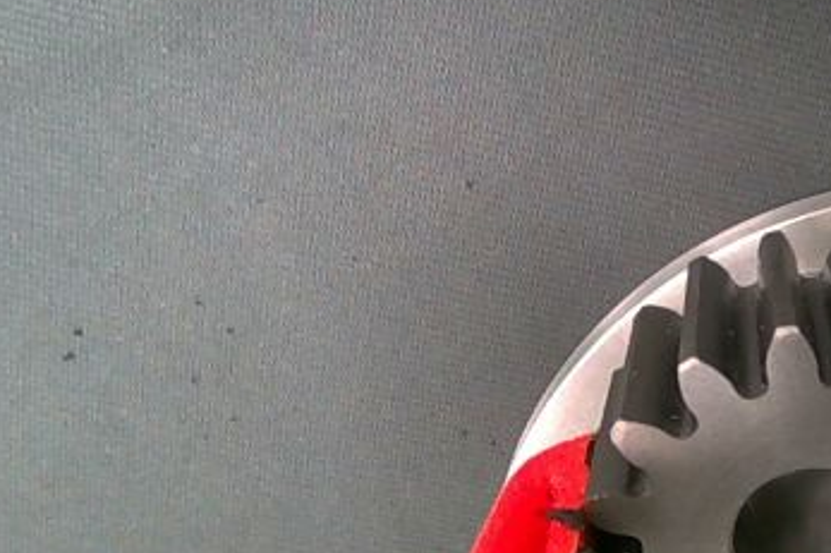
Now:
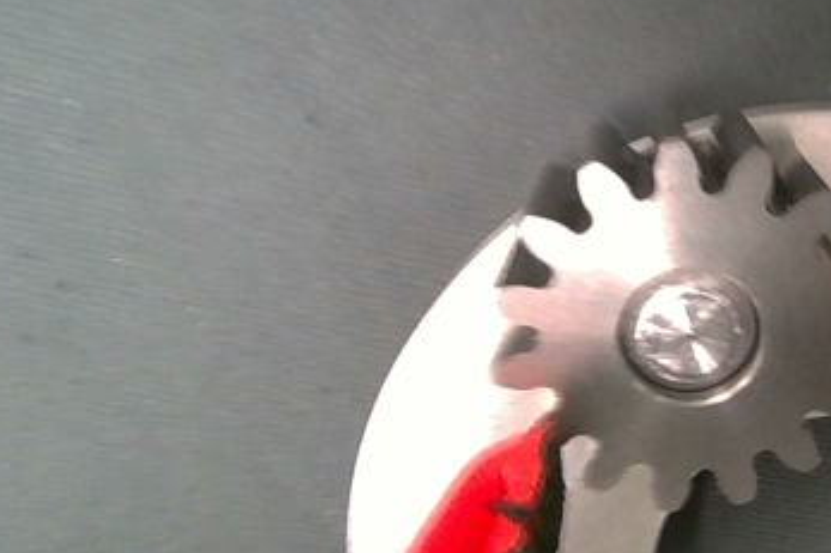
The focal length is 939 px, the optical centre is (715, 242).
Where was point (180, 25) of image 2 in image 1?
[356, 95]
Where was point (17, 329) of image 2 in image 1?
[186, 369]
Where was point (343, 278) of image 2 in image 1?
[489, 330]
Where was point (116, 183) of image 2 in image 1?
[286, 238]
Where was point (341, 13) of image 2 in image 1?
[504, 87]
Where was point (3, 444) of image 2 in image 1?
[164, 475]
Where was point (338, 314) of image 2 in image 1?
[482, 364]
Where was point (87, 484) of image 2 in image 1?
[238, 515]
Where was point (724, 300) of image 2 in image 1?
moved
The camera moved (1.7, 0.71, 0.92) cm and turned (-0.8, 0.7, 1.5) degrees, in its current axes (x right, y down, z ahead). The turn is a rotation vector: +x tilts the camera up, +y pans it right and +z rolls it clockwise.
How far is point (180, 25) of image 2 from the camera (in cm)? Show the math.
Match in image 1: (356, 95)
Lens distortion: small
Corrected for the turn = (356, 95) rotated by (0.8, -0.7, -1.5) degrees = (338, 90)
Disparity in x = 338 - 180 = 158 px
Pixels from centre = 338 - 715 = -377 px
Depth = (focal length · move right - pixels from centre · move ahead) / disparity = (939 · 1.7 - (-377) · 0.92) / 158 = (1596.3 - (-346.84)) / 158 = 1943.14 / 158 = 12.3 cm
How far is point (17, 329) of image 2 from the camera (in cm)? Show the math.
Match in image 1: (186, 369)
Lens distortion: too large to triangulate
Depth ≈ 13.0 cm
